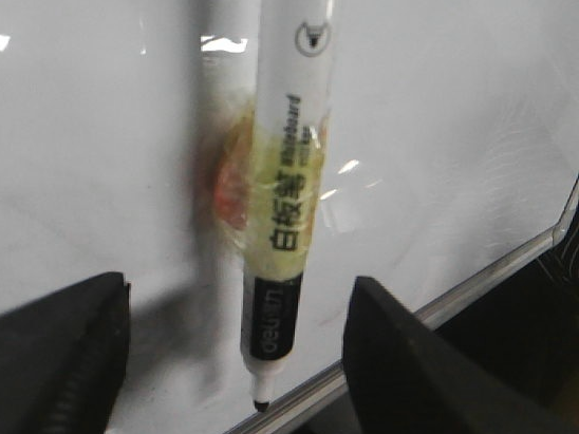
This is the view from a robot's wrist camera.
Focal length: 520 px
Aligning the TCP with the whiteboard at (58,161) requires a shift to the left.
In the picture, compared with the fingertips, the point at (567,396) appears lower.
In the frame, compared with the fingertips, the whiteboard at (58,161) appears higher.
